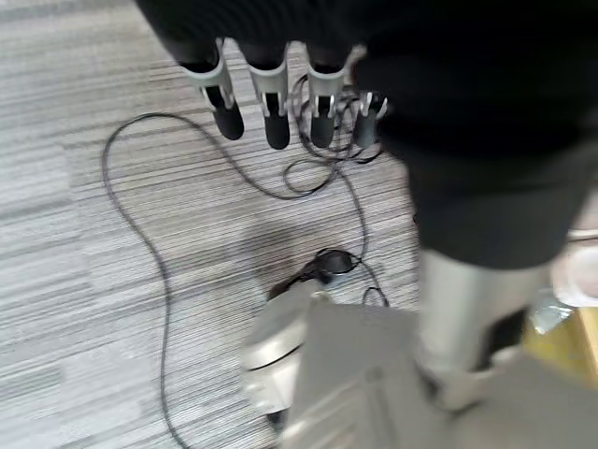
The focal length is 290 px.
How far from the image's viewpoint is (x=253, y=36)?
2.87 inches

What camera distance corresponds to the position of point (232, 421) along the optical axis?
60.8 cm

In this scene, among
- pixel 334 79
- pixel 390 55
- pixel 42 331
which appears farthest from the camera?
pixel 42 331

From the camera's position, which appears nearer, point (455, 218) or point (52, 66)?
point (455, 218)

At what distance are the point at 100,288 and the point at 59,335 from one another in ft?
0.380

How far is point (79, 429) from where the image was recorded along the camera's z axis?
57.0 centimetres

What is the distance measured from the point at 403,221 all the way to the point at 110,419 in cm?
76.7

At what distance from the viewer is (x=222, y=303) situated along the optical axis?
638 millimetres

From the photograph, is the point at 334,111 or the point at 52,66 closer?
the point at 334,111

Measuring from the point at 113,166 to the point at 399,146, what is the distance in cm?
73.3

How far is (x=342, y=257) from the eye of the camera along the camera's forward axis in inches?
27.37

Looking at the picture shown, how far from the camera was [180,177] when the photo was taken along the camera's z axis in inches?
26.09

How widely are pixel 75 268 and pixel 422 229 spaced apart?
72.8 centimetres

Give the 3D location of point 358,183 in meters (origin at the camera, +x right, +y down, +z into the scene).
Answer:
(0.135, -0.143, 0.729)

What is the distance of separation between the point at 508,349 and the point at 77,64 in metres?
0.910

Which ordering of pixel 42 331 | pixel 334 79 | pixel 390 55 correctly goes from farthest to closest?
pixel 42 331 → pixel 334 79 → pixel 390 55

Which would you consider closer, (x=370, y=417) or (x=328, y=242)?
(x=370, y=417)

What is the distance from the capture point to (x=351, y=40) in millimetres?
64

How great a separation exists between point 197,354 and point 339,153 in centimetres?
55.7

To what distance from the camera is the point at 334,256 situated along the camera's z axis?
693 millimetres

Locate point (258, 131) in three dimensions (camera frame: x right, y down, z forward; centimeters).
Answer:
(-10.9, -26.0, 69.5)

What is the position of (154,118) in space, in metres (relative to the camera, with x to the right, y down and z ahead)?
(-0.341, -0.279, 0.669)

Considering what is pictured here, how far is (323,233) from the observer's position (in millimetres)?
694
